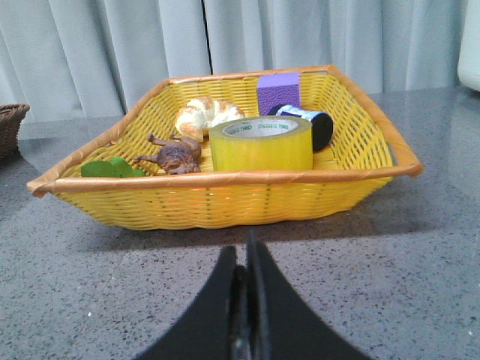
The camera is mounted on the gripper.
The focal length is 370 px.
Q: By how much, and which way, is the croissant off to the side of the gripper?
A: It comes to 2.0 inches to the left.
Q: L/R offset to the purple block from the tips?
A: Roughly 2.1 inches to the right.
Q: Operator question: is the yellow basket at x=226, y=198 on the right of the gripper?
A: No
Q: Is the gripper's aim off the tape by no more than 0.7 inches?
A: No
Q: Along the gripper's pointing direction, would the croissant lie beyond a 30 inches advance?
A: No
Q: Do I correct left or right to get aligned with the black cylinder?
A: Right!
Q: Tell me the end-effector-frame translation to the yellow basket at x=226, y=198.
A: Shift 0.5 inches to the left, 1.8 inches down and 6.1 inches forward.
